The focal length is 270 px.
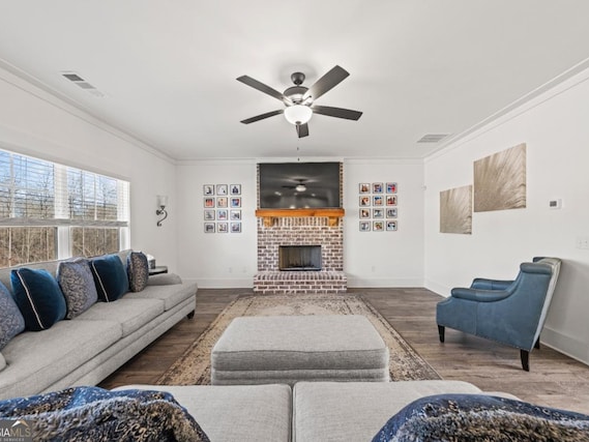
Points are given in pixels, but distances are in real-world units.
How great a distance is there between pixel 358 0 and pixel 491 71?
1.56 meters

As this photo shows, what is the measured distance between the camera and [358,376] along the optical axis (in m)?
1.80

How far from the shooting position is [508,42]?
2.01 m

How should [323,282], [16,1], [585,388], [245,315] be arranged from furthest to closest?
[323,282] > [245,315] > [585,388] > [16,1]

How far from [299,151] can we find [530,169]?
10.9 feet

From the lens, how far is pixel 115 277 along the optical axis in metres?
2.91

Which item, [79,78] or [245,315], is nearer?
[79,78]

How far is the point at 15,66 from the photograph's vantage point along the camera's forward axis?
2307 millimetres

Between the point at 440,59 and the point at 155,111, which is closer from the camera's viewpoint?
the point at 440,59

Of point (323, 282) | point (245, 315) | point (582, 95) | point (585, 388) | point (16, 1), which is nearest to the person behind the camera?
point (16, 1)

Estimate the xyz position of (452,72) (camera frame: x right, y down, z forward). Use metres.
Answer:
(1.41, -1.32, 2.43)

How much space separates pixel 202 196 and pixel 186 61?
3597mm

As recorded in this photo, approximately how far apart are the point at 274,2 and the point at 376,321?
3434 millimetres

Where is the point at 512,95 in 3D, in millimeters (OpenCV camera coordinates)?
(2299, -1315, 2855)

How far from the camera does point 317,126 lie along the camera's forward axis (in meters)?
3.77

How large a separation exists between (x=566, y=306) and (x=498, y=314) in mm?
713

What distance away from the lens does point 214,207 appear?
221 inches

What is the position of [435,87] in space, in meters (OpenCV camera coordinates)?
(1.39, -1.31, 2.68)

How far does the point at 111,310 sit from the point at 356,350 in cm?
221

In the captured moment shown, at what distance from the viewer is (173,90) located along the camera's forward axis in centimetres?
272

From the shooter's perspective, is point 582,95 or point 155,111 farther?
point 155,111

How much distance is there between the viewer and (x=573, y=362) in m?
2.44

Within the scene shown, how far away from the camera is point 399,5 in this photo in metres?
1.68
